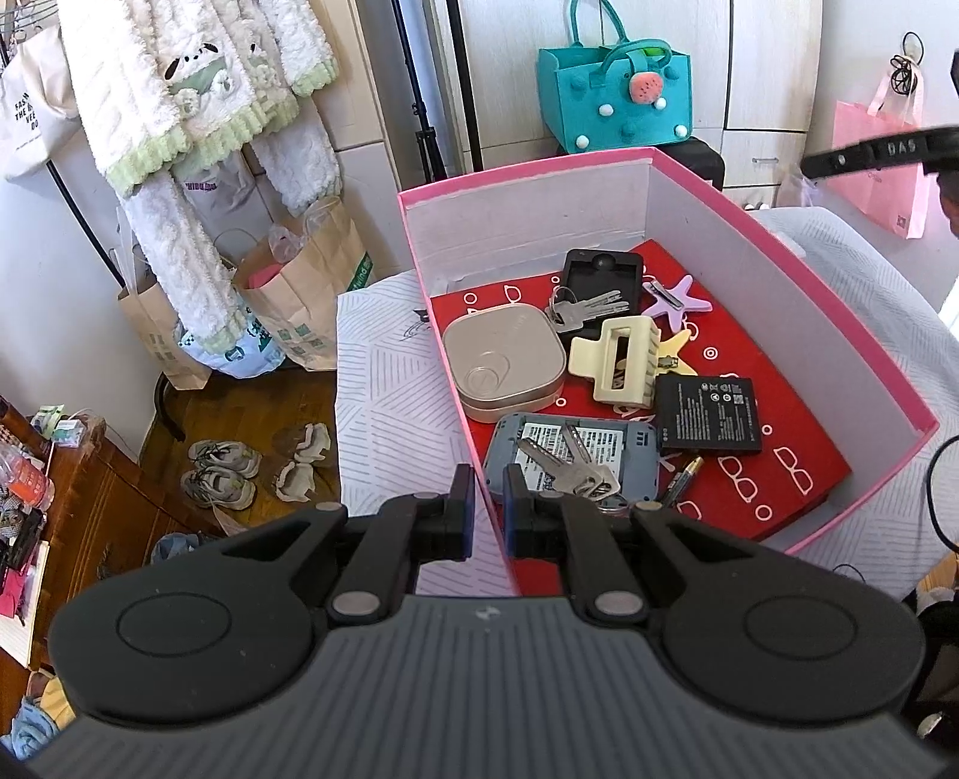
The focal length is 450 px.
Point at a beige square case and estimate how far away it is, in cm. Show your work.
Pixel: (505, 369)
Endpoints: (452, 376), (561, 345)
Apparent span = sqrt((561 - 452)**2 + (376 - 345)**2) = 113 px
Real span ~ 7.1 cm
Depth = focal length * real span / apparent span = 450 * 7.1 / 113 = 28.3 cm
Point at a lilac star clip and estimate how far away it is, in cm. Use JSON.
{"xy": [678, 303], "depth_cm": 29.1}
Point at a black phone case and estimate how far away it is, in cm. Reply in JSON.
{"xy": [603, 279], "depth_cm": 32.5}
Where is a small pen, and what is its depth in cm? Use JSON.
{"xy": [681, 483], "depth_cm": 21.6}
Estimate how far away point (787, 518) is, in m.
0.19
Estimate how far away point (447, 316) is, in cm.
33.0
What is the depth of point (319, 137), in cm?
90.2
